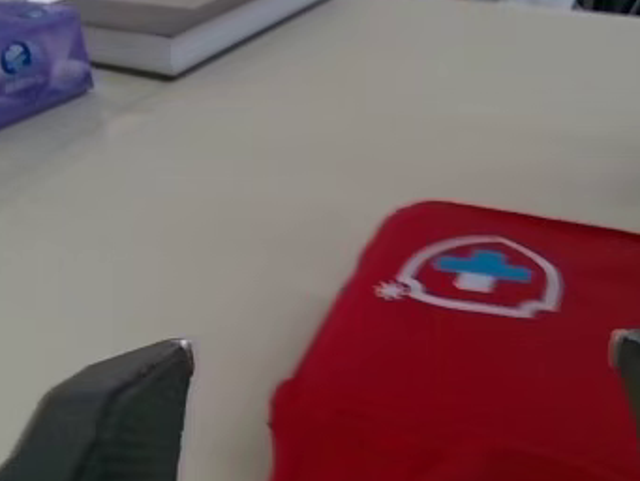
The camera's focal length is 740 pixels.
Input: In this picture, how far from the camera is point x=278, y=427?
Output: Roughly 0.214 m
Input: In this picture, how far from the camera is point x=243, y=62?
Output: Roughly 0.606 m
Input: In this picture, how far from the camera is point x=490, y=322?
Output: Roughly 0.242 m
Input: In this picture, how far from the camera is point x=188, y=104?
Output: Roughly 0.534 m
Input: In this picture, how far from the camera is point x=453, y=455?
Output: Roughly 0.197 m
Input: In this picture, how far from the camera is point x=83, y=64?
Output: Roughly 0.551 m
